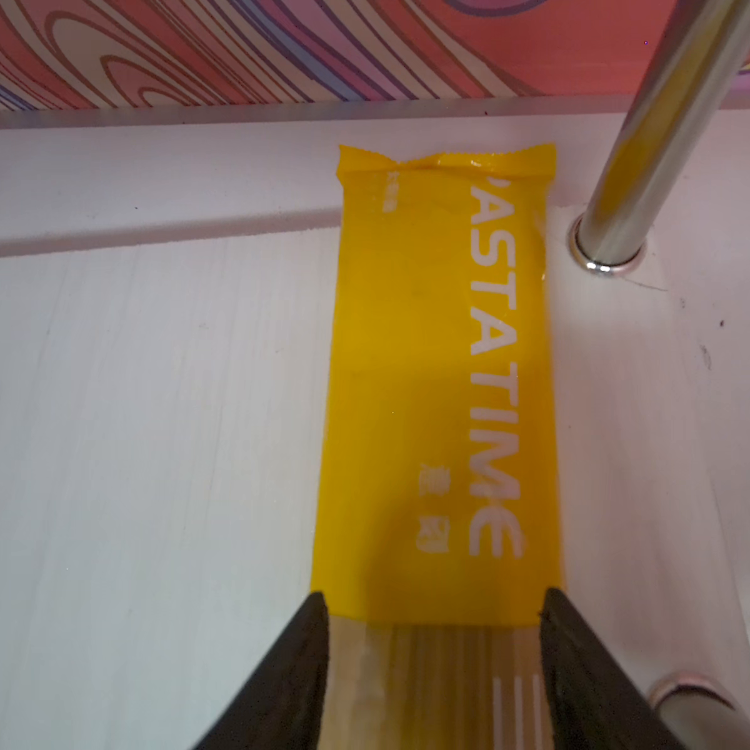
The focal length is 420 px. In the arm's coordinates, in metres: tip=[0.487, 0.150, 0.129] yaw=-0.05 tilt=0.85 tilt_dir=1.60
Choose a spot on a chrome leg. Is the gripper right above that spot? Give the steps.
Chrome leg: pixel (650, 130)
Where the gripper would land: (446, 595)
Gap right in the picture ≈ 0.067 m
Gap up in the picture ≈ 0.125 m
Picture right, in the arm's axes = (cos(yaw), sin(yaw)) = (cos(-0.05), sin(-0.05)) = (0.999, -0.050)
Picture up, in the arm's axes = (-sin(yaw), cos(yaw)) = (0.050, 0.999)
Move = gap right × picture right + gap up × picture up = 0.067 × (0.999, -0.050) + 0.125 × (0.050, 0.999) = (0.073, 0.122) m
New position = tip + move = (0.487, 0.150) + (0.073, 0.122) = (0.560, 0.272) m
Distance to move = √(0.073² + 0.122²) = 0.142 m
Lined up (within 0.02 m)? 0.142 ≥ 0.02, so no
